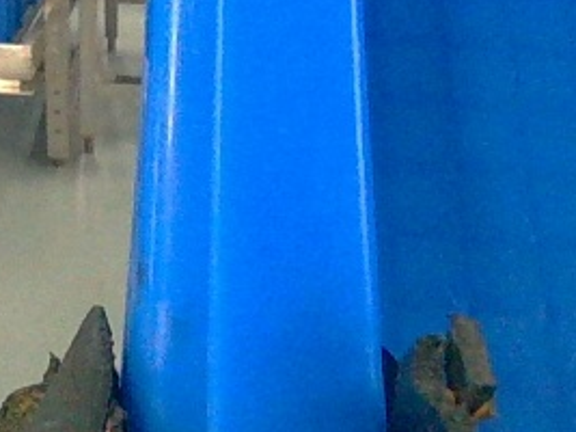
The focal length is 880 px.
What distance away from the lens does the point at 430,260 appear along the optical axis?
10.08 inches

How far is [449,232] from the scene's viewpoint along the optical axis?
0.855 ft

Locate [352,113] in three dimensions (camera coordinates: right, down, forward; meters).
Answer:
(0.006, -0.010, 0.088)

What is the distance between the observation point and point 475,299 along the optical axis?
25.4 centimetres

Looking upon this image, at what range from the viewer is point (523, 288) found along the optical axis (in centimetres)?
25.8

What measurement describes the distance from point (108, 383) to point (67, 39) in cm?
179.9

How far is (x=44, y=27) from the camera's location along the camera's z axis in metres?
1.755

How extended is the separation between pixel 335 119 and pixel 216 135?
1.2 cm

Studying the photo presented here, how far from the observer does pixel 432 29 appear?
0.284 meters

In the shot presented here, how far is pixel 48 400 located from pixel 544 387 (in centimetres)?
19.0

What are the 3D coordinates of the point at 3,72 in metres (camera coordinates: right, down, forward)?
(-0.567, -0.287, 1.677)

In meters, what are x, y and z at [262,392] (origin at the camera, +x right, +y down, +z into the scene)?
(-0.002, 0.015, 0.078)

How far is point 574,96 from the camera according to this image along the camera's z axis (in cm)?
28.3

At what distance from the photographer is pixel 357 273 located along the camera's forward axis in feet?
0.274

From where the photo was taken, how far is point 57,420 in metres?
0.080

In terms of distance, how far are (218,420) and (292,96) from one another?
3.2 cm
